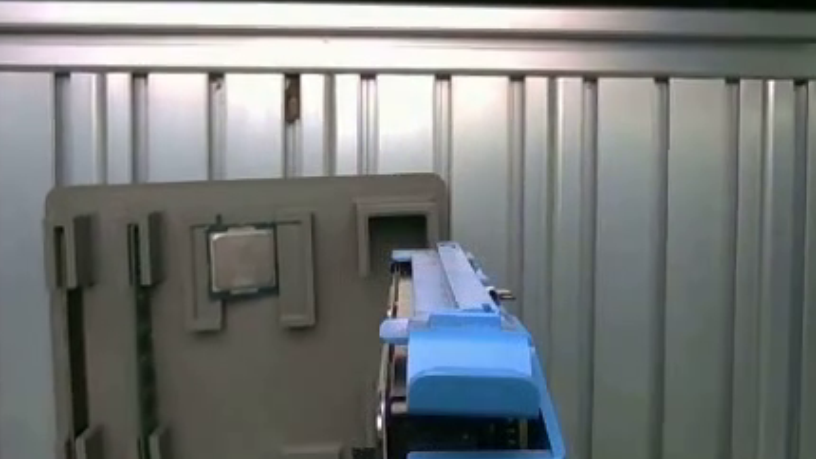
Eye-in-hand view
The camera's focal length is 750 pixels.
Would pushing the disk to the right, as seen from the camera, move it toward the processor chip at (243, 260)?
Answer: no
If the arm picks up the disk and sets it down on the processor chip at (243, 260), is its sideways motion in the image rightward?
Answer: no
